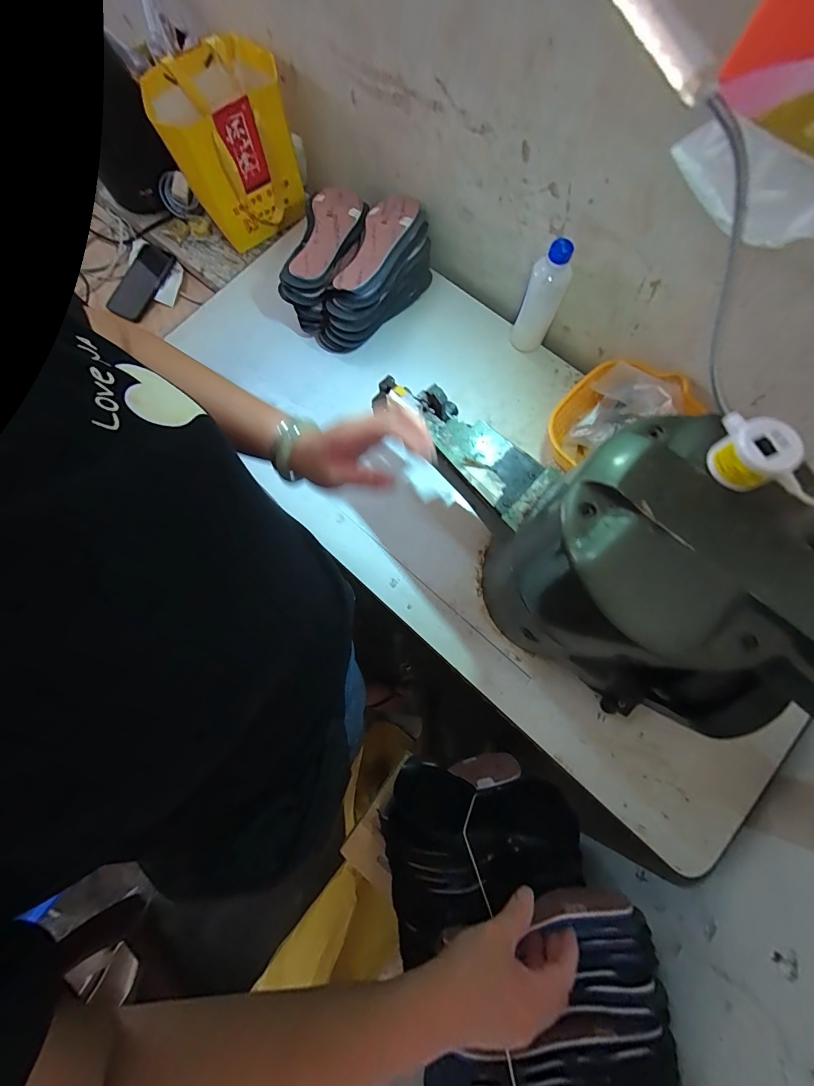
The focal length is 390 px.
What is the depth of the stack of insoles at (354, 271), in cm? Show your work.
Edge pixels: (345, 190), (345, 353)
True size ≈ 28.4 cm
Apparent size = 353 − 190 = 163 px
Distance from the camera = focal length × true size ÷ apparent size = 390 × 28.4 ÷ 163 = 68.0 cm
